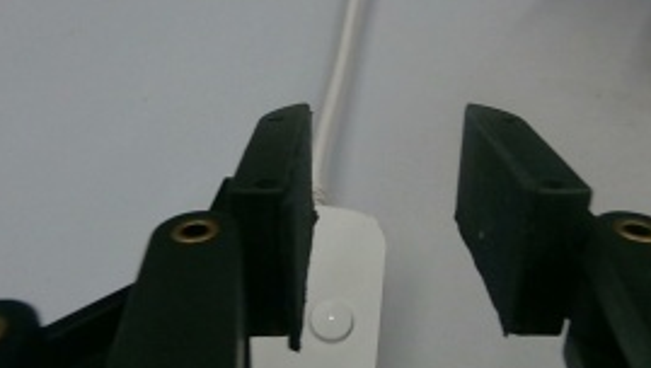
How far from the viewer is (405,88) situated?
294 millimetres

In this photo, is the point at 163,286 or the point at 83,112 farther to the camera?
the point at 83,112

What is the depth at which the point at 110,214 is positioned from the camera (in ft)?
0.824

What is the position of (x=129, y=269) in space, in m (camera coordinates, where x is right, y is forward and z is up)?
(-0.085, 0.233, -0.037)

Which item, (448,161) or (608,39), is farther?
(608,39)

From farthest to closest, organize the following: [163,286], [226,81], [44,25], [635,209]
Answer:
[44,25] → [226,81] → [635,209] → [163,286]

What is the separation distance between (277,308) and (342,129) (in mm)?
199

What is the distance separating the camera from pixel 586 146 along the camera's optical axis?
26.6 cm

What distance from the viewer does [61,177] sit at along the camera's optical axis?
264 mm

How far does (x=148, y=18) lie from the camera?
1.114 feet

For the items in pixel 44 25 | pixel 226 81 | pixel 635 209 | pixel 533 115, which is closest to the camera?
pixel 635 209

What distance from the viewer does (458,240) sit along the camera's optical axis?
0.235 metres

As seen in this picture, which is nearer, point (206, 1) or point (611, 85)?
point (611, 85)

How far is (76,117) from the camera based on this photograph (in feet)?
0.947

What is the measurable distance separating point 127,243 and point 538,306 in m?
0.201

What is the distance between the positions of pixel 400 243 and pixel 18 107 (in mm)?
222

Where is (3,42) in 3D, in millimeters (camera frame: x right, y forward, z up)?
(-198, 330, 87)

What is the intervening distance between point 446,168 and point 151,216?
0.472 ft

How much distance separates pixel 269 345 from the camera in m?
0.181

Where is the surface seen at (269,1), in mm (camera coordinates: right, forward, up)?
(-36, 346, 121)

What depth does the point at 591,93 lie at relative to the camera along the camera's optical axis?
0.288 metres

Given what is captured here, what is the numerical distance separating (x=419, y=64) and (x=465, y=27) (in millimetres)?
47
